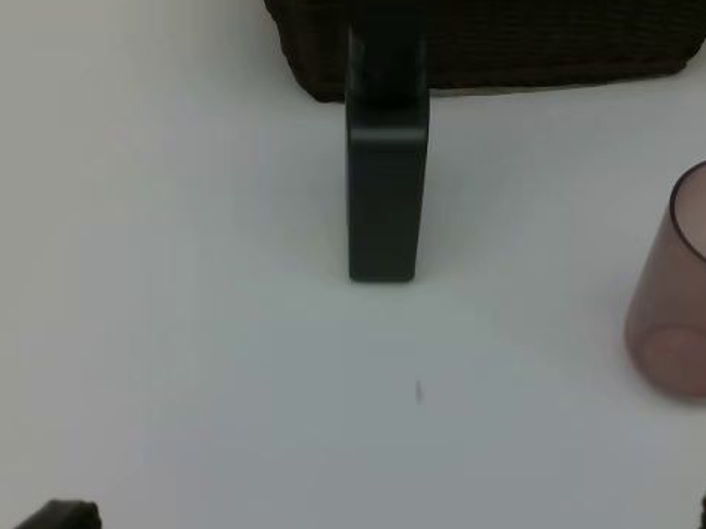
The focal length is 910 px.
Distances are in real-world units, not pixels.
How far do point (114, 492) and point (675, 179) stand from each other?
32.9cm

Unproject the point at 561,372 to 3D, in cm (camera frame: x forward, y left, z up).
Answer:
(41.7, -9.6, -5.0)

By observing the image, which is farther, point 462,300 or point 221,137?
point 221,137

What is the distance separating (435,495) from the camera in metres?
0.38

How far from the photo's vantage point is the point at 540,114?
0.53m

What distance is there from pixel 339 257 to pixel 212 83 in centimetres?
14.9

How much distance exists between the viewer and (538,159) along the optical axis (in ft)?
1.65

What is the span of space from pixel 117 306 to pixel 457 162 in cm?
19.7

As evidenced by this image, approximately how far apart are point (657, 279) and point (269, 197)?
207mm

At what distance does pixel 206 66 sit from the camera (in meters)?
0.55

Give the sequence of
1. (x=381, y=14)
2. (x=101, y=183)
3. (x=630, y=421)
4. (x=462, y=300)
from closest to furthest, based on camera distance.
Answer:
(x=381, y=14) < (x=630, y=421) < (x=462, y=300) < (x=101, y=183)

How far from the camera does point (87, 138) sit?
20.02 inches

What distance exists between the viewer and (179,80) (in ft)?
1.77

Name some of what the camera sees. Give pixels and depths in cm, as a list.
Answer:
- bottle (387, 179): 38.2 cm

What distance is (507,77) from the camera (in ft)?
1.73

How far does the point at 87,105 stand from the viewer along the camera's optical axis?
1.721 ft

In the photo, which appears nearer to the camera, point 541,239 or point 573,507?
point 573,507

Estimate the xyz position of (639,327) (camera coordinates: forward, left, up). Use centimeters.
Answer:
(40.1, -12.7, -2.8)
